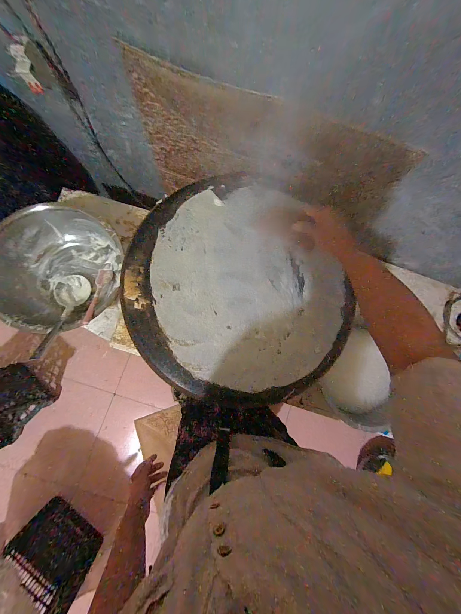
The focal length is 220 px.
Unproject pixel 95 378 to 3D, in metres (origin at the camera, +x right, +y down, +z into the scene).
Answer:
(-0.775, 0.413, 1.255)

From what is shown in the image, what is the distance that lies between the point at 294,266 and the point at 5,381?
147.1cm

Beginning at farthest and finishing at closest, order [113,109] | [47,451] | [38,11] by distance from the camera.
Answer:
[47,451]
[113,109]
[38,11]

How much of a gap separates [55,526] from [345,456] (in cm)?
137.8

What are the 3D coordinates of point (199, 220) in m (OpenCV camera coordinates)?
(-0.072, -0.201, 0.508)

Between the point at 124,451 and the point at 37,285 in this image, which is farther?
the point at 124,451

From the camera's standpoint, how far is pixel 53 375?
1.242 meters

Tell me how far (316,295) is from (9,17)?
85.9 centimetres

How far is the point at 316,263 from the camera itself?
529 mm

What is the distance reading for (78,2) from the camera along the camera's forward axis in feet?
1.500

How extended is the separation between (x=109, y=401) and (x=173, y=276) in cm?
113.1

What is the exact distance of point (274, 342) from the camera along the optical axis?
49.0 centimetres

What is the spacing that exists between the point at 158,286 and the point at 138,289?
4.5 centimetres

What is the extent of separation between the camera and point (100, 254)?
2.593 ft

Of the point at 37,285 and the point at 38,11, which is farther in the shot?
the point at 37,285

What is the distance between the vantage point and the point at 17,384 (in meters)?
1.135

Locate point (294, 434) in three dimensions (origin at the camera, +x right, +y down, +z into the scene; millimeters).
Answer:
(345, 684, 1177)

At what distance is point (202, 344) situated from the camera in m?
0.480

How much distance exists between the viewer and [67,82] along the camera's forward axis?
1.889 ft

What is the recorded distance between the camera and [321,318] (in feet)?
1.673

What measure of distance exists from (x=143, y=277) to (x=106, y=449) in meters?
1.253

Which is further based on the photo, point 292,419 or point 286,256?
point 292,419

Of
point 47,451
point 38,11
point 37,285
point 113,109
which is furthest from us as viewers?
point 47,451
